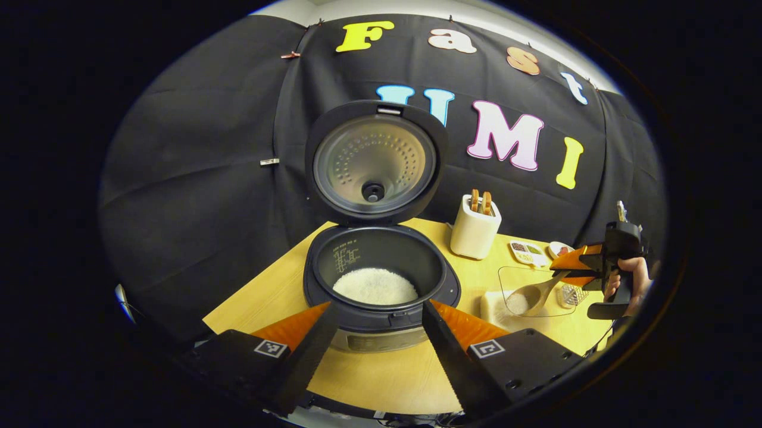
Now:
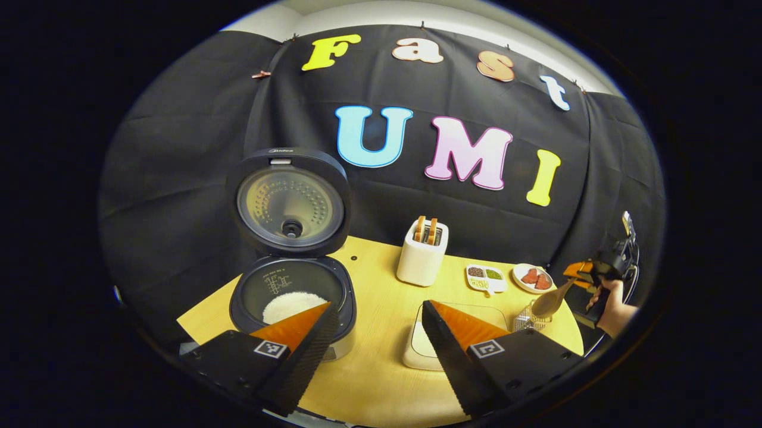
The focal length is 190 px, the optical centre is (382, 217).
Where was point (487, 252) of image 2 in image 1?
[523, 230]
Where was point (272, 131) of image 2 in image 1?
[306, 107]
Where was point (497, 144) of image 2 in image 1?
[531, 129]
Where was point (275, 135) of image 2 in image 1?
[310, 111]
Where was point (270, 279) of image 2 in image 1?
[339, 254]
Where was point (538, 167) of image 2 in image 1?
[565, 153]
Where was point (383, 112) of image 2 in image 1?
[426, 92]
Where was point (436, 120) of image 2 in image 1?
[476, 103]
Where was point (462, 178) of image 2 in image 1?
[501, 158]
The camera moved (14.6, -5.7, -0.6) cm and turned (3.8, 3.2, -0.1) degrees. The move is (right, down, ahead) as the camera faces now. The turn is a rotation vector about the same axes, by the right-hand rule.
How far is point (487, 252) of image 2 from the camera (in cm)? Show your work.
Same point in image 1: (523, 230)
Lens distortion: too large to triangulate
Depth by eye ≈ 76.1 cm
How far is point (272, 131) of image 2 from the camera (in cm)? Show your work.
Same point in image 1: (306, 107)
Lens distortion: too large to triangulate
Depth by eye ≈ 78.6 cm
